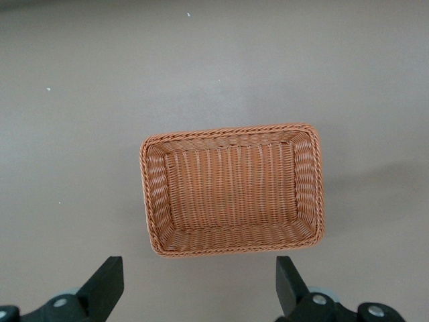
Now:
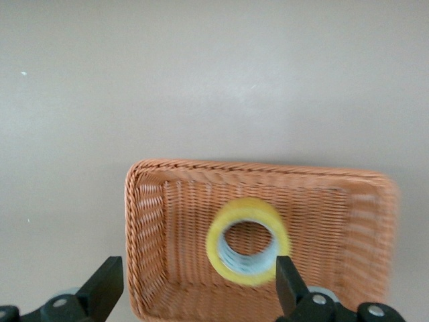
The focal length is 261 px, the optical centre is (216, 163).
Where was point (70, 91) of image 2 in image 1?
[86, 98]
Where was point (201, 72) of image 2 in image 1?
[182, 74]
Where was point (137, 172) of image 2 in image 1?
[147, 145]
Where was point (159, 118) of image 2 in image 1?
[156, 109]
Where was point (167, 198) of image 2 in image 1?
[168, 166]
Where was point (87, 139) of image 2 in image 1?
[102, 131]
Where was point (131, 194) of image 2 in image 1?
[144, 161]
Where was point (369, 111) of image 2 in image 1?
[297, 88]
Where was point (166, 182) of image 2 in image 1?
[166, 154]
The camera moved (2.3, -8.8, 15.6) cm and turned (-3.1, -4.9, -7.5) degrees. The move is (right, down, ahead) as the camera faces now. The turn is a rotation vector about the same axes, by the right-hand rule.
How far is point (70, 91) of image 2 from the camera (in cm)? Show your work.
Same point in image 1: (86, 98)
Lens distortion: small
Without the rotation = (86, 98) rotated by (3.1, 4.9, 7.5) degrees = (121, 71)
Shift in x = 121 - 70 = 51 px
Pixels from centre = 121 - 216 = -95 px
Depth = (focal length × move right - pixels from centre × move ahead) / shift = (261 × 2.3 - (-95) × 15.6) / 51 = (600.3 - (-1482)) / 51 = 2082.3 / 51 = 40.8 cm
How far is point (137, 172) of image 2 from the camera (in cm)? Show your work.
Same point in image 1: (147, 145)
Lens distortion: small
Without the rotation = (147, 145) rotated by (3.1, 4.9, 7.5) degrees = (174, 124)
Shift in y = 124 - 172 = -48 px
Pixels from centre = 124 - 163 = -39 px
Depth = (focal length × move down - pixels from centre × move ahead) / shift = (261 × (-8.8) - (-39) × 15.6) / (-48) = (-2296.8 - (-608.4)) / (-48) = -1688.4 / (-48) = 35.2 cm
